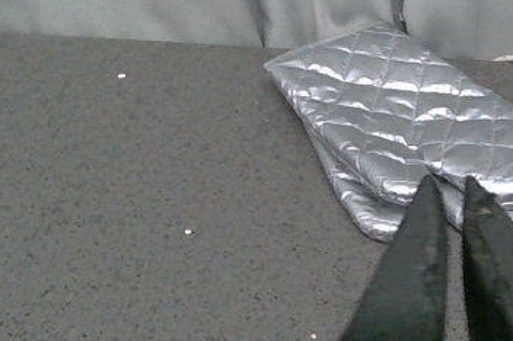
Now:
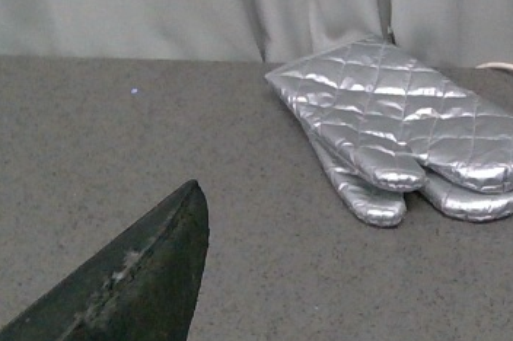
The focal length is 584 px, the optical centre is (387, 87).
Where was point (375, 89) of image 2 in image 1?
[384, 84]
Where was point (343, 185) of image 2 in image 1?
[346, 194]
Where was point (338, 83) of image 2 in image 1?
[344, 76]
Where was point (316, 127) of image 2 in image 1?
[319, 126]
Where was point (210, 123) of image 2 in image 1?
[202, 115]
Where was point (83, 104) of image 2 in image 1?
[65, 89]
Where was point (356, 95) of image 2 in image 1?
[363, 90]
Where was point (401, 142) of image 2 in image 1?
[412, 146]
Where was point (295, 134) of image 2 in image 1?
[294, 131]
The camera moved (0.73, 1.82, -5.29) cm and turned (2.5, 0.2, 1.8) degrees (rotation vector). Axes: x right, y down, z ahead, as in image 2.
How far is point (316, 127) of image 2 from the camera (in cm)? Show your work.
Same point in image 1: (319, 126)
Lens distortion: small
Corrected for the turn = (319, 126) rotated by (-2.5, -0.2, -1.8) degrees = (318, 154)
Disparity in y = 154 - 127 = 27 px
Pixels from centre = 154 - 87 = 67 px
Depth = (focal length · move down - pixels from centre · move ahead) / disparity = (584 · 1.82 - 67 · (-5.29)) / 27 = (1062.88 - (-354.43)) / 27 = 1417.31 / 27 = 52.5 cm
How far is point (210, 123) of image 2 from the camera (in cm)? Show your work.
Same point in image 1: (202, 115)
Lens distortion: small
Corrected for the turn = (202, 115) rotated by (-2.5, -0.2, -1.8) degrees = (201, 147)
Disparity in y = 147 - 123 = 24 px
Pixels from centre = 147 - 87 = 60 px
Depth = (focal length · move down - pixels from centre · move ahead) / disparity = (584 · 1.82 - 60 · (-5.29)) / 24 = (1062.88 - (-317.4)) / 24 = 1380.28 / 24 = 57.5 cm
